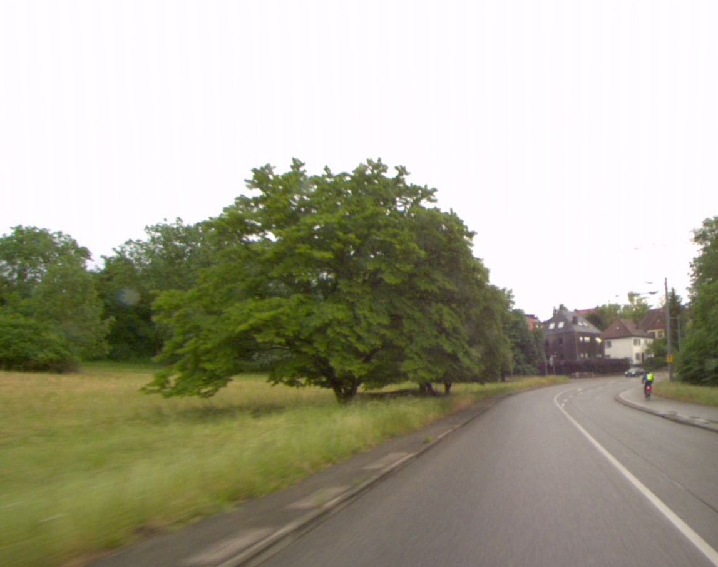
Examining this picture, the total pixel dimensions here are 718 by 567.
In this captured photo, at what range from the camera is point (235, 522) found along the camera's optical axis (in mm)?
7012

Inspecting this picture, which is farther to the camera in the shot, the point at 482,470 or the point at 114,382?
the point at 114,382

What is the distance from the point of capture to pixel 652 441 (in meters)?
12.7

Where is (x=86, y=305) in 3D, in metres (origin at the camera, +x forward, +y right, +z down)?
(59.96, -22.37, 2.57)

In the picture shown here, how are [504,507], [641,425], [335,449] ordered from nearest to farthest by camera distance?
[504,507], [335,449], [641,425]

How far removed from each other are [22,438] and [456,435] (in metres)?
11.5

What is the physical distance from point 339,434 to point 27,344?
161 feet

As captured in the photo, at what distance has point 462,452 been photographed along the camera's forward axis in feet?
41.6

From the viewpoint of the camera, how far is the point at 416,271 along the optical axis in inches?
1014

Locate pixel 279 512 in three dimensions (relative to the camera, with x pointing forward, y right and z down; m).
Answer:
(7.40, -0.96, 2.85)

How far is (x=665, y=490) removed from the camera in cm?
707

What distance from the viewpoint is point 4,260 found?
86798 millimetres

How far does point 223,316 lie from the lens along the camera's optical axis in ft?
78.5

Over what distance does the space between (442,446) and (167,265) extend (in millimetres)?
73508

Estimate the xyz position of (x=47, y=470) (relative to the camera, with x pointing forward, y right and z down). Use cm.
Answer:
(1010, -449, 292)

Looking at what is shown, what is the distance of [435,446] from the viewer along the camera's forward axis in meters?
13.3

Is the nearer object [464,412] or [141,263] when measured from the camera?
[464,412]

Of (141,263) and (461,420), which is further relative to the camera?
(141,263)

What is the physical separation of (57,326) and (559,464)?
56478mm

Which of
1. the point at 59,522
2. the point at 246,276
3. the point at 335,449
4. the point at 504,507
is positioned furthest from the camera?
the point at 246,276

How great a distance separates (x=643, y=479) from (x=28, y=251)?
3341 inches

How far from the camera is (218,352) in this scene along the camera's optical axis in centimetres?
2540

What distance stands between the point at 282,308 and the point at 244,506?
1443cm
